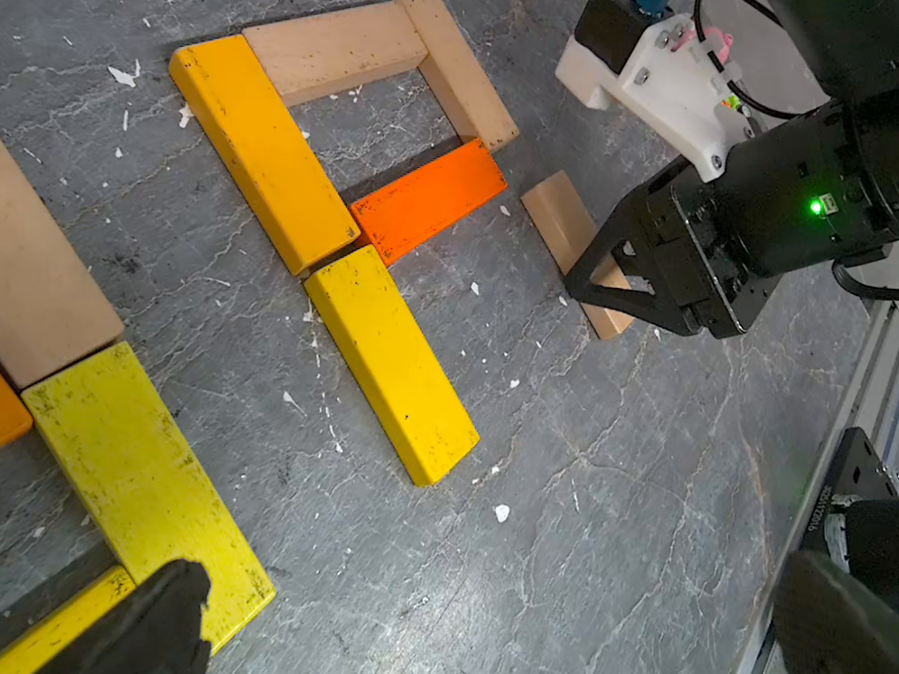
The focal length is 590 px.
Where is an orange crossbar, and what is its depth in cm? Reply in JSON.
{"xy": [458, 182], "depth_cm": 28.8}
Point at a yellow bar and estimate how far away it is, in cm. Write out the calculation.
Pixel: (352, 292)
Endpoints: (336, 261), (452, 468)
Size in pixels = sqrt((452 - 336)**2 + (468 - 261)**2) = 237 px
Real size ~ 9.0 cm
Depth = focal length * real size / size in pixels = 590 * 9.0 / 237 = 22.4 cm
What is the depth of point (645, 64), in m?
0.249
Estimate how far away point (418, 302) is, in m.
0.269
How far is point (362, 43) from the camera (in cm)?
27.8
